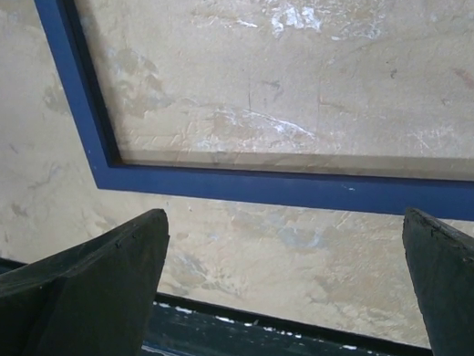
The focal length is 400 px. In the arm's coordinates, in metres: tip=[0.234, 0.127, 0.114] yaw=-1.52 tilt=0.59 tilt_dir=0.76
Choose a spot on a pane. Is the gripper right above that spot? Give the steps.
Pane: pixel (368, 49)
Where the gripper would land: (352, 135)
Gap right in the image ≈ 0.007 m
Gap up in the image ≈ 0.051 m
Image right, in the arm's axes = (cos(yaw), sin(yaw)) = (cos(-1.52), sin(-1.52)) = (0.051, -0.999)
Image up, in the arm's axes = (-sin(yaw), cos(yaw)) = (0.999, 0.051)
Move = gap right × image right + gap up × image up = 0.007 × (0.051, -0.999) + 0.051 × (0.999, 0.051) = (0.051, -0.004) m
New position = tip + move = (0.234, 0.127) + (0.051, -0.004) = (0.285, 0.123) m
Length of the move = √(0.051² + (-0.004)²) = 0.051 m
Lined up (within 0.02 m)? 0.051 ≥ 0.02, so no
